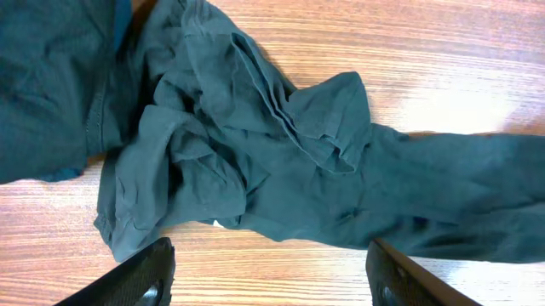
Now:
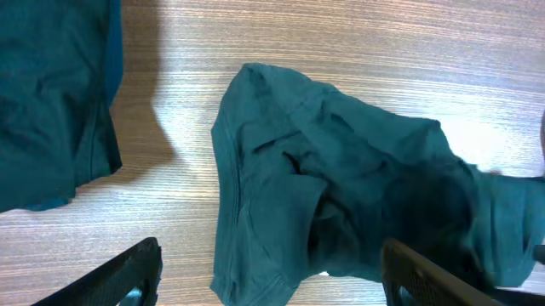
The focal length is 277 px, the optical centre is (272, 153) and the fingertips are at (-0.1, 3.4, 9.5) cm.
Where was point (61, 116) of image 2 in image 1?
[70, 82]
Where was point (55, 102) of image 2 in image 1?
[63, 67]
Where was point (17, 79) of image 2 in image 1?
[24, 42]
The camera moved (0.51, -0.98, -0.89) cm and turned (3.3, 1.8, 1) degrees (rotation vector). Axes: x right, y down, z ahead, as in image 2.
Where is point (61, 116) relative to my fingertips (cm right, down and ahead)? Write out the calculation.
In image 1: (70, 82)
Lens distortion: small
Corrected for the turn = (70, 82) rotated by (-3.3, -1.8, -1) degrees = (58, 101)
Shift in y = 101 − 116 = -15 px
Pixels from centre = 101 − 153 = -52 px
Depth = (focal length × move down − pixels from centre × move ahead) ÷ shift = (277 × (-0.98) − (-52) × (-0.89)) ÷ (-15) = (-271.46 − 46.28) ÷ (-15) = -317.74 ÷ (-15) = 21.2 cm
Right of the camera ≈ -16.4 cm
Down from the camera ≈ -2.8 cm
Offset = (right, down, depth) − fingertips = (-16.4, -2.8, 21.2) − (-0.1, 3.4, 9.5) = (-16.3, -6.2, 11.7) cm
Would closing now pinch that exact spot? no
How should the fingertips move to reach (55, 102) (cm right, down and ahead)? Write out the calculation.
In image 1: (63, 67)
Lens distortion: small
Corrected for the turn = (63, 67) rotated by (-3.3, -1.8, -1) degrees = (51, 86)
Shift in y = 86 − 102 = -16 px
Pixels from centre = 86 − 153 = -67 px
Depth = (focal length × move down − pixels from centre × move ahead) ÷ shift = (277 × (-0.98) − (-67) × (-0.89)) ÷ (-16) = (-271.46 − 59.63) ÷ (-16) = -331.09 ÷ (-16) = 20.7 cm
Right of the camera ≈ -16.5 cm
Down from the camera ≈ -3.9 cm
Offset = (right, down, depth) − fingertips = (-16.5, -3.9, 20.7) − (-0.1, 3.4, 9.5) = (-16.4, -7.3, 11.2) cm
Would closing now pinch that exact spot? no
